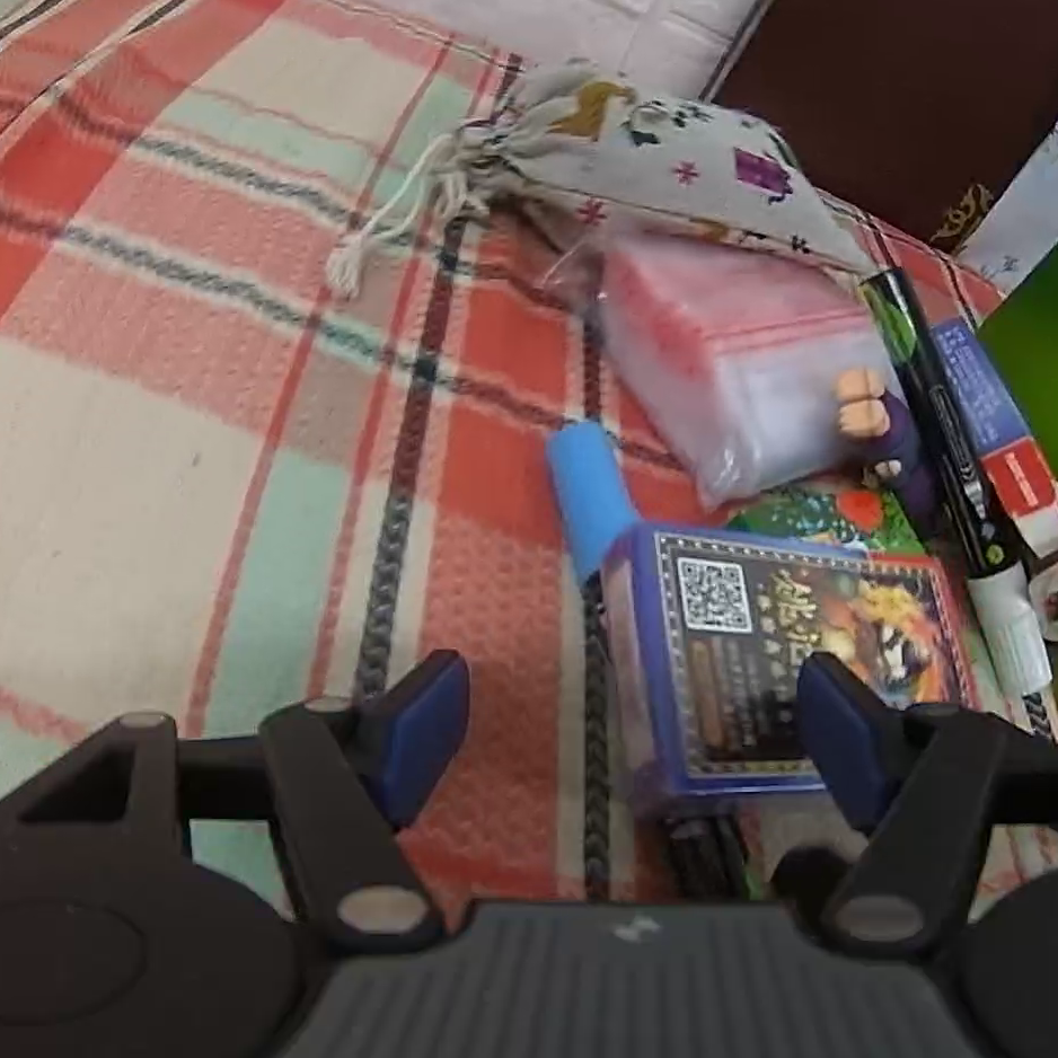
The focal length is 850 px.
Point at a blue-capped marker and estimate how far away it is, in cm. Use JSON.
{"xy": [590, 494], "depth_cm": 19.7}
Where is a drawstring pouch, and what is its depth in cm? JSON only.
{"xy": [640, 140], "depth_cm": 23.7}
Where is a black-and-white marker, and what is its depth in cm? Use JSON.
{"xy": [963, 494], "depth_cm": 23.1}
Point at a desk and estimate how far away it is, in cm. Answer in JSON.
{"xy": [87, 376], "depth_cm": 16.3}
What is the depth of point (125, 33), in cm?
24.1
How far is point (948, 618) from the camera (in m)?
0.20
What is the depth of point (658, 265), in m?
0.23
